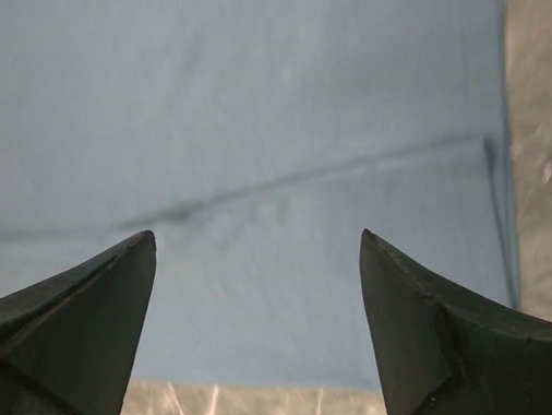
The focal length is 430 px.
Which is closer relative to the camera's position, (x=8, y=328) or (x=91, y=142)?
(x=8, y=328)

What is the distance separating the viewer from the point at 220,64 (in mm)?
254

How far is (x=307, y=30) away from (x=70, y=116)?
0.176 m

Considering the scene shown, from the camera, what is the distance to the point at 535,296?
238mm

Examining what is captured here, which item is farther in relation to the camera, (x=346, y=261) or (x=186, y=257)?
(x=186, y=257)

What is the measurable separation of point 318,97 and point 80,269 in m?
0.173

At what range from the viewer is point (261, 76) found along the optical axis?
0.249 meters

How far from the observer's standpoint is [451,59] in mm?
217

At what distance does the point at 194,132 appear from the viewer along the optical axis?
271mm

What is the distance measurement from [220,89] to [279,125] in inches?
1.68

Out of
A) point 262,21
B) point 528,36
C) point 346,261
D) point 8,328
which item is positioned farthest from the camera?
point 346,261

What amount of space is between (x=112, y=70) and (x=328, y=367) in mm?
242

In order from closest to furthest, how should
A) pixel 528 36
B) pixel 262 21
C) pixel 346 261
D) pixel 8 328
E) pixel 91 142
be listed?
pixel 8 328
pixel 528 36
pixel 262 21
pixel 346 261
pixel 91 142

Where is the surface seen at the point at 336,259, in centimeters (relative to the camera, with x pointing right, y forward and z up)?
(3.7, 26.6, -3.2)

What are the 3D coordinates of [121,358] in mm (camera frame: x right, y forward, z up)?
(-42, 118, -41)

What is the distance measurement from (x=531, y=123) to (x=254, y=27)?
0.156 metres

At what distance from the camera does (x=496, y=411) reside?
0.063 meters

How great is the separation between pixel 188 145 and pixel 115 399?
0.185 m

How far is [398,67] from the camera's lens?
0.225 meters

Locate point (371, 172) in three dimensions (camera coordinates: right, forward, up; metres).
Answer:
(0.054, 0.245, 0.020)

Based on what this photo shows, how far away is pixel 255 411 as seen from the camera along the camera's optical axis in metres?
0.317

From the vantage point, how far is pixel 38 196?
0.323m

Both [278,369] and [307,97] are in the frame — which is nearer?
[307,97]
